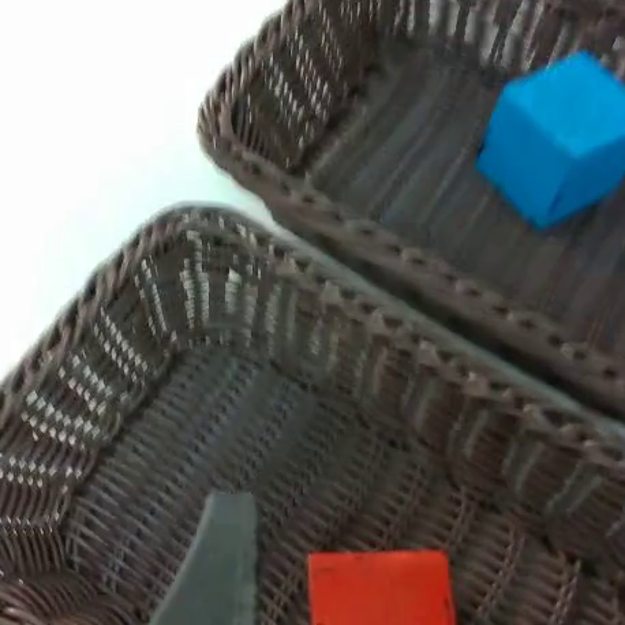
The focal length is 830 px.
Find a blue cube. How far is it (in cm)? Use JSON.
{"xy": [562, 134], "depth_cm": 36.5}
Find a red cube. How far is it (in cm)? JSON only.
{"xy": [378, 591], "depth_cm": 29.6}
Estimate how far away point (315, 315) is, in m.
0.362
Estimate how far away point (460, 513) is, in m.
0.356
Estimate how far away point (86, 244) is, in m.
0.443
